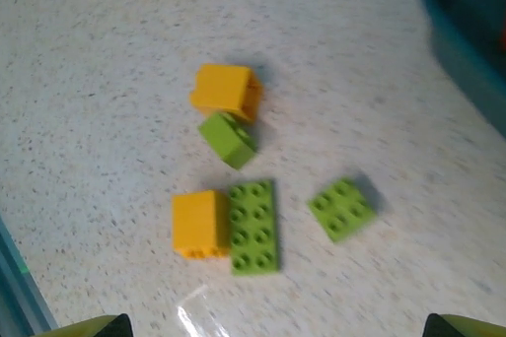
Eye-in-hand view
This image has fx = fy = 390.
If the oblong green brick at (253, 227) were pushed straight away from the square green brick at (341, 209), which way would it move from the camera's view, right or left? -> Left
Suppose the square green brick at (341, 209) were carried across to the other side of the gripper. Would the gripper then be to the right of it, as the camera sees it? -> Yes
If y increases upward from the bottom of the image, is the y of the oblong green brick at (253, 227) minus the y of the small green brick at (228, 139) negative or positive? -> Negative
